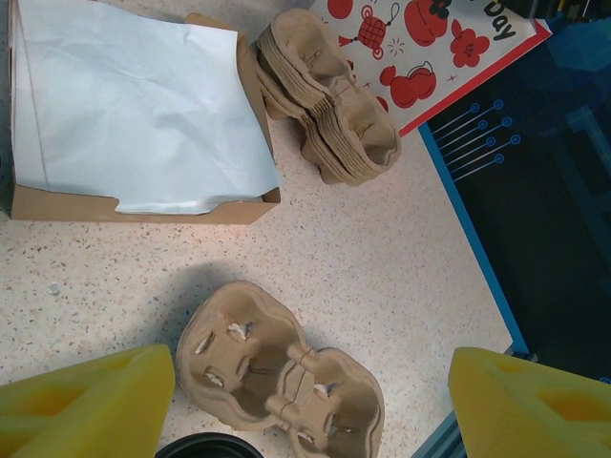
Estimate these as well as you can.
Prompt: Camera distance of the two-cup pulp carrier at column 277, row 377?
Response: It's roughly 31.0 cm from the lens.

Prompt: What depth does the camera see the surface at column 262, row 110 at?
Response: The surface at column 262, row 110 sits about 39.5 cm away.

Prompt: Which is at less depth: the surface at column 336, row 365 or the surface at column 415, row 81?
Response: Going with the surface at column 336, row 365.

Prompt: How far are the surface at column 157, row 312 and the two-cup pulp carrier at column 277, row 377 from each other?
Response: It's about 11.4 cm.

